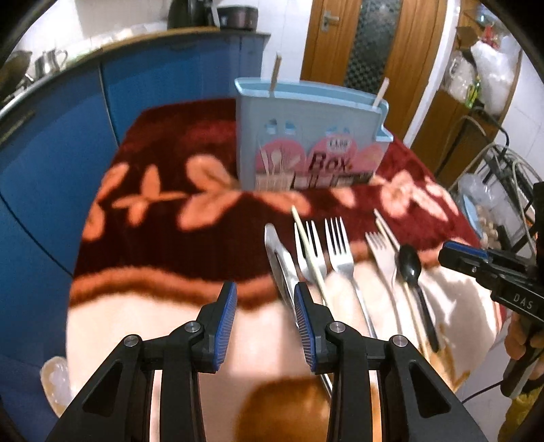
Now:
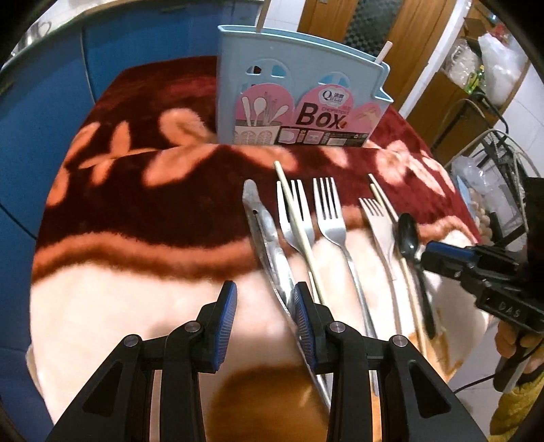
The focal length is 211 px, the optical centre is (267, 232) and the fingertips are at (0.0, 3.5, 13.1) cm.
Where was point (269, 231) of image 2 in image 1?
[287, 268]
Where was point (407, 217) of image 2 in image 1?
[407, 248]
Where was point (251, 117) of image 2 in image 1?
[269, 168]
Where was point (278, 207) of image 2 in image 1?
[296, 247]
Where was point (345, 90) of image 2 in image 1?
[349, 137]
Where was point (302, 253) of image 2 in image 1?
[316, 284]
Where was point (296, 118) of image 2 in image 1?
[308, 166]
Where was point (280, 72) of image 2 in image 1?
[292, 127]
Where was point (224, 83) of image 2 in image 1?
[244, 139]
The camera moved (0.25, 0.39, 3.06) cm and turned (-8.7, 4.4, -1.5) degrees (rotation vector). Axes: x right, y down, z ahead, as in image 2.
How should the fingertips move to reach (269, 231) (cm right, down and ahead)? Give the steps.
Same point in image 1: (287, 268)
Lens distortion: small
With the camera's turn undone = (287, 268) rotated by (8.7, -4.4, 1.5) degrees = (270, 236)
Disparity in y = 236 - 231 = 5 px, too small to triangulate
Depth ≈ 14.4 cm
Right of the camera = (x - centre x) · depth / focal length = (269 - 267) · 14.4 / 211 = 0.1 cm
Down from the camera = (y - centre y) · depth / focal length = (231 - 232) · 14.4 / 211 = -0.1 cm
Offset = (right, down, depth) - fingertips = (0.1, -0.1, 14.4) - (0.0, 3.5, 13.1) = (0.1, -3.6, 1.3) cm
Between the fingers? no
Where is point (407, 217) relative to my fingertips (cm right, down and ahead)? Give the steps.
Same point in image 1: (407, 248)
Lens distortion: too large to triangulate
Depth ≈ 15.2 cm
Right of the camera ≈ 12.1 cm
Down from the camera ≈ -1.3 cm
Offset = (right, down, depth) - fingertips = (12.1, -1.3, 15.2) - (0.0, 3.5, 13.1) = (12.1, -4.8, 2.1) cm
Between the fingers? no
